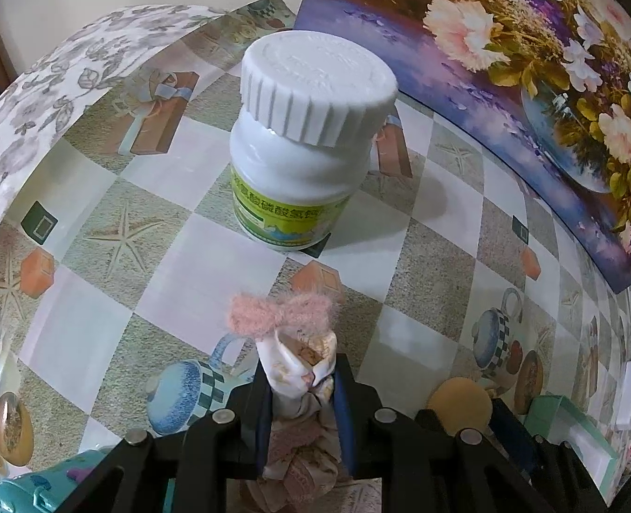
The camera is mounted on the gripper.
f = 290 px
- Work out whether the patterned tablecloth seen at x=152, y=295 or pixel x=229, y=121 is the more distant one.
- pixel x=229, y=121
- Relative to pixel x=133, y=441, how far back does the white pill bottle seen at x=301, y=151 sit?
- 1.3 inches
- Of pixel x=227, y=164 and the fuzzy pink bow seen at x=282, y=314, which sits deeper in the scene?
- pixel x=227, y=164
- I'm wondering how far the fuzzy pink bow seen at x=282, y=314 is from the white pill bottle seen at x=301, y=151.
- 2.2 inches
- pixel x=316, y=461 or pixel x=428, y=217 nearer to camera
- pixel x=316, y=461
